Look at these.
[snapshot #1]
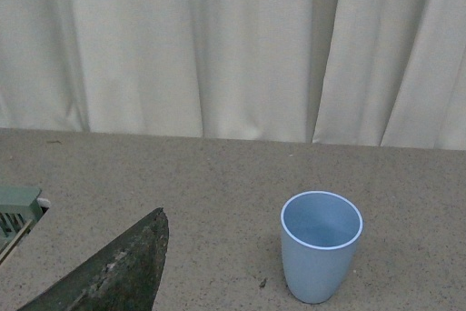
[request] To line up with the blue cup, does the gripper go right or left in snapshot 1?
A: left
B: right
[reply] B: right
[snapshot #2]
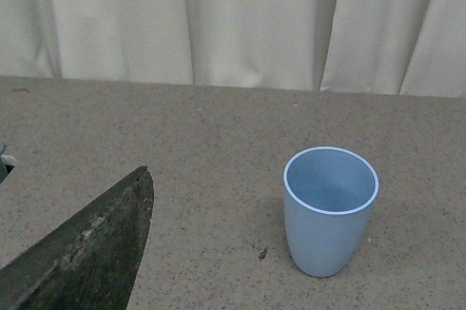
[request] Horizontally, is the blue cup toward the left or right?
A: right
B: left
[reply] A: right
